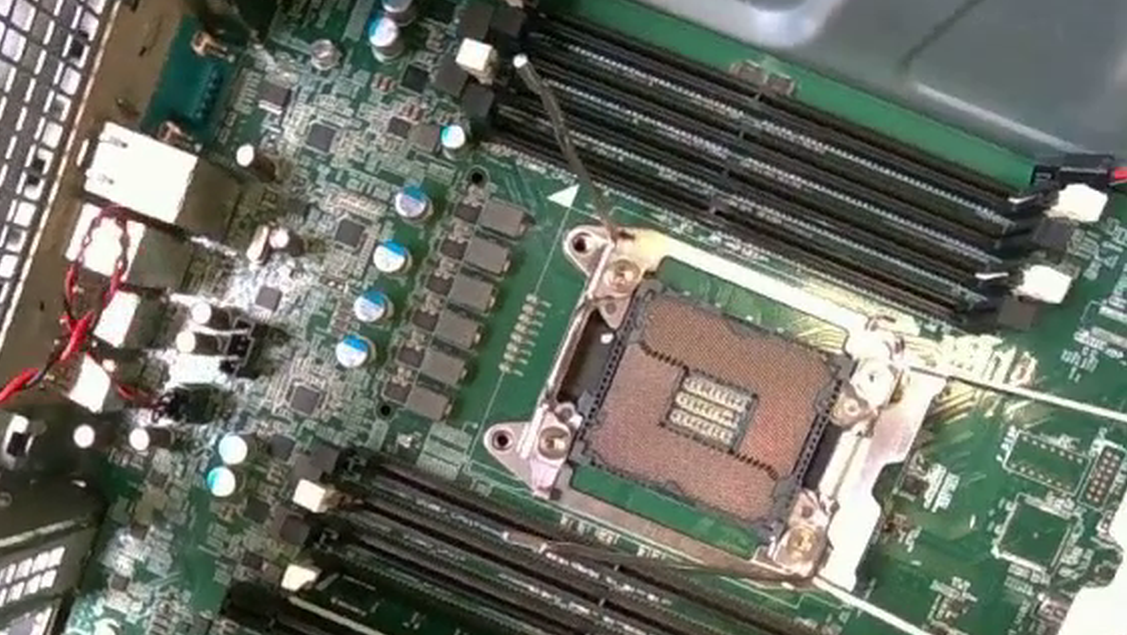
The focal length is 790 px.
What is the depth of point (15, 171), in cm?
16.8
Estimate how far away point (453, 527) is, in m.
0.213
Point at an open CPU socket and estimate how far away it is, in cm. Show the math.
Pixel: (714, 404)
Endpoints: (563, 348), (876, 475)
Size in pixels = √((876 − 563)² + (475 − 348)²) = 338 px
Physical size ≈ 8.5 cm
Depth = focal length × physical size ÷ size in pixels = 790 × 8.5 ÷ 338 = 19.9 cm
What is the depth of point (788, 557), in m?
0.205
